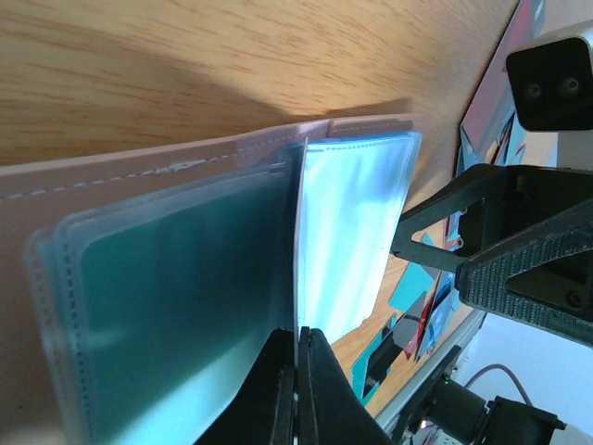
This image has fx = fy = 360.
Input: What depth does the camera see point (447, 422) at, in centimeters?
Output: ~45.0 cm.
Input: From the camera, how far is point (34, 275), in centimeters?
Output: ~6.6 cm.
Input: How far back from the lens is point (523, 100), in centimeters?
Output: ~18.0 cm.
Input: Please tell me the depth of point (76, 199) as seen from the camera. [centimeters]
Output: ~6.7 cm.
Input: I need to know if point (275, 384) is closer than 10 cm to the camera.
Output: Yes.
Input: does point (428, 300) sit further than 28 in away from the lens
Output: No.
